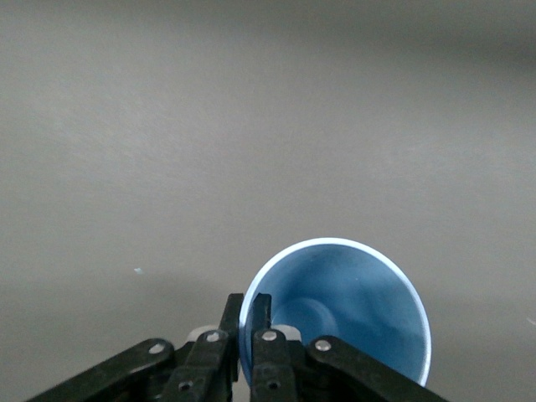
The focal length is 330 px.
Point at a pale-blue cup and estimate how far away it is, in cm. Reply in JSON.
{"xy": [332, 286], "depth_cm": 19.1}
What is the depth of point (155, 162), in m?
0.357
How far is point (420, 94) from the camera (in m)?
0.378
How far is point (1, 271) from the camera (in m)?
0.343
